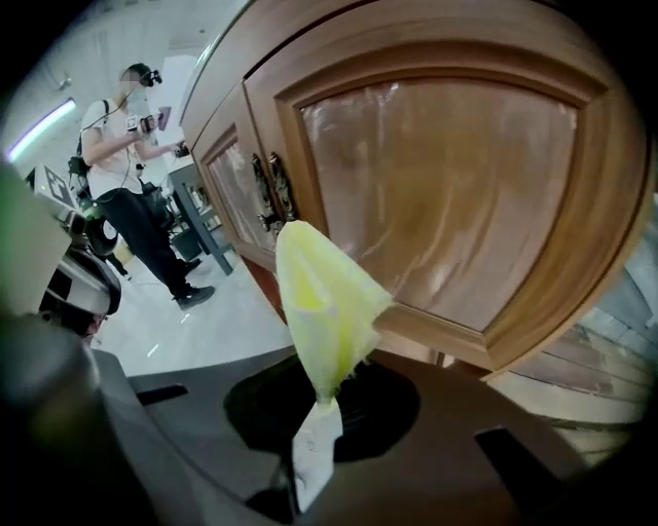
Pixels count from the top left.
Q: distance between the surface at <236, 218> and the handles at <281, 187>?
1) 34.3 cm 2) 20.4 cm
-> 2
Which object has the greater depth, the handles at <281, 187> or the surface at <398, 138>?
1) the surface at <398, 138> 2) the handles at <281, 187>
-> 2
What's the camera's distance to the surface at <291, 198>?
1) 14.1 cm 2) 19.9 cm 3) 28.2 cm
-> 1
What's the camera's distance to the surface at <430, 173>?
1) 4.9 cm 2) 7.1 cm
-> 2
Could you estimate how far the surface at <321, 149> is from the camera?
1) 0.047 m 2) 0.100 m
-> 2
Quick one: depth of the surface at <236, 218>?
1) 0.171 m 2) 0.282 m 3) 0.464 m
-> 2
